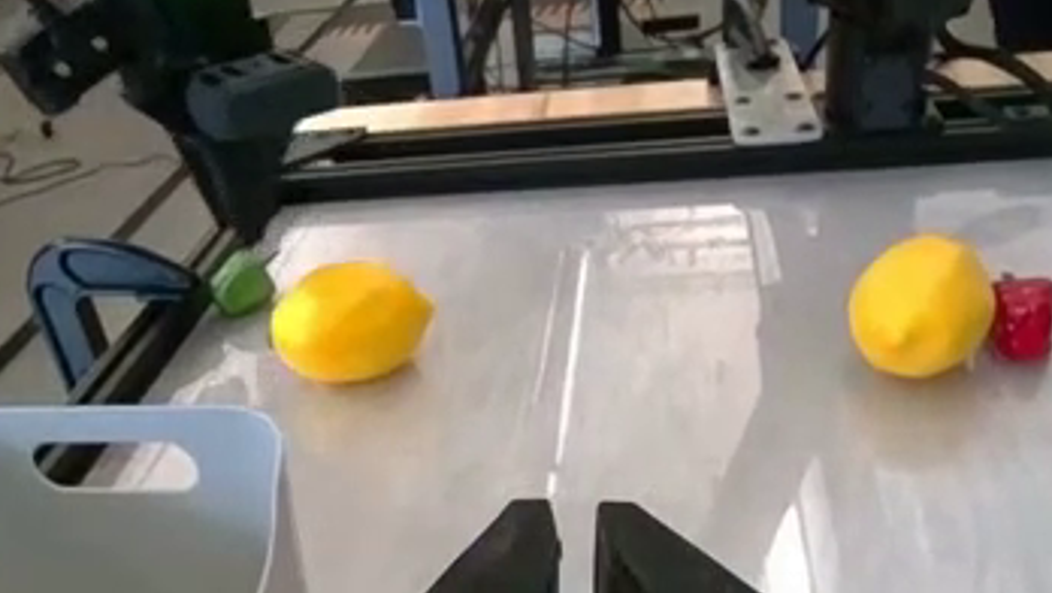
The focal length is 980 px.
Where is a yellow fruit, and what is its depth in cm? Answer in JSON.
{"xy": [920, 298], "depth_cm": 36.3}
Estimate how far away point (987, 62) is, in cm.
58.5
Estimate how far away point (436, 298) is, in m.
0.492
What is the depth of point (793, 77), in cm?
62.3
